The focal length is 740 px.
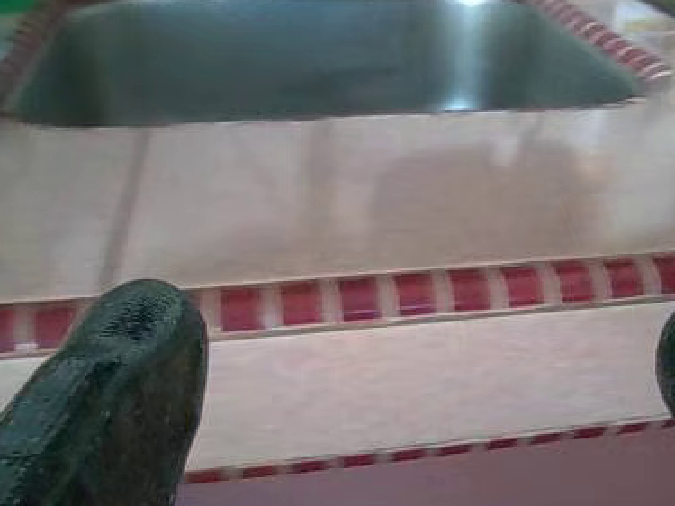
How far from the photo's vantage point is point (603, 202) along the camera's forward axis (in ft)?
0.972

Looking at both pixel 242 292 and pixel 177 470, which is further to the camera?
pixel 242 292

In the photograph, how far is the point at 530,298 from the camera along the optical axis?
249mm

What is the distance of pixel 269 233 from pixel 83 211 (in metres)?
0.076

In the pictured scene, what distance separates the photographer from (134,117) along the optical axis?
0.654 m

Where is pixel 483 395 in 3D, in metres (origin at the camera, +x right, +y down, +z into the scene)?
(0.055, 0.054, 0.266)

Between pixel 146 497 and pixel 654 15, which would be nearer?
pixel 146 497

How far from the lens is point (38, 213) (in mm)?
290

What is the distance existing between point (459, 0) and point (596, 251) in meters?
0.456

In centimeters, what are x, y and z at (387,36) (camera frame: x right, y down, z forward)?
(4.7, -20.0, 67.4)

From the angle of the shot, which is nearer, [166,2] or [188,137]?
[188,137]

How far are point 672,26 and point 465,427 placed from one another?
0.416 metres

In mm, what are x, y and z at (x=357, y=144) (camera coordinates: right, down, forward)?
(10, -51, 344)

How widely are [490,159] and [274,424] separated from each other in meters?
0.157

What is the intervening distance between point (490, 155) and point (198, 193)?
0.439 feet

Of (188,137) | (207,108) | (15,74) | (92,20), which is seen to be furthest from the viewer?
(207,108)

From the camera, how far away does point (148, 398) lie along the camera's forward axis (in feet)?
0.262

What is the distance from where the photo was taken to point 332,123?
36.5 centimetres

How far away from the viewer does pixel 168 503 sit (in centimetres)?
8.8

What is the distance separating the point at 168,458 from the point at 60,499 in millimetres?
25

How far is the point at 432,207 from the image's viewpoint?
292 mm

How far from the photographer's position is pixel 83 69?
59.3 centimetres

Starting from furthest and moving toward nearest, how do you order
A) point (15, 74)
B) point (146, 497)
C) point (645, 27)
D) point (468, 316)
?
point (645, 27), point (15, 74), point (468, 316), point (146, 497)
